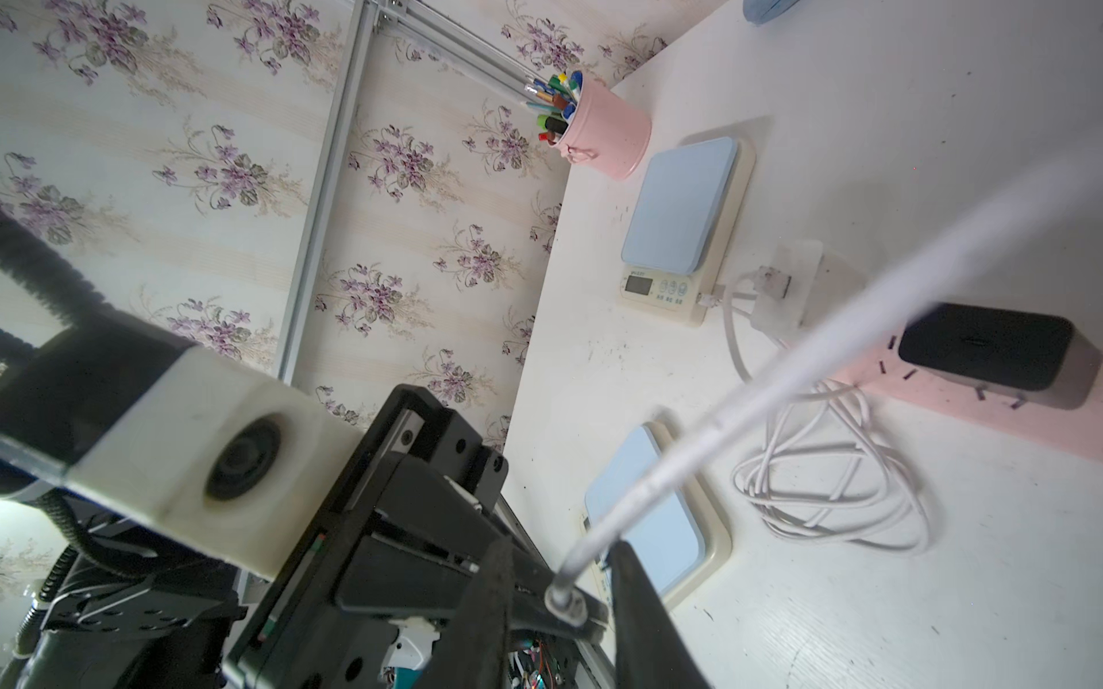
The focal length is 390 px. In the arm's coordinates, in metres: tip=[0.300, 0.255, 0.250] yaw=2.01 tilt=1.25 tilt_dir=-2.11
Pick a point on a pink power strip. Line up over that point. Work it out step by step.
Pink power strip: pixel (1013, 420)
Going straight down, the gripper lands at: (948, 554)
Gap right in the picture ≈ 0.049 m
Gap up in the picture ≈ 0.054 m
Picture right, in the arm's axes = (cos(yaw), sin(yaw)) = (cos(2.01), sin(2.01)) = (-0.425, 0.905)
Picture up, in the arm's axes = (-sin(yaw), cos(yaw)) = (-0.905, -0.425)
Move = gap right * picture right + gap up * picture up = 0.049 * (-0.425, 0.905) + 0.054 * (-0.905, -0.425) = (-0.070, 0.021) m
Target = tip + move = (0.300, 0.255) + (-0.070, 0.021) = (0.230, 0.276) m
Distance to move = sqrt((-0.070)^2 + 0.021^2) = 0.073 m
Lined up already (within 0.02 m)? 0.073 >= 0.02, so no
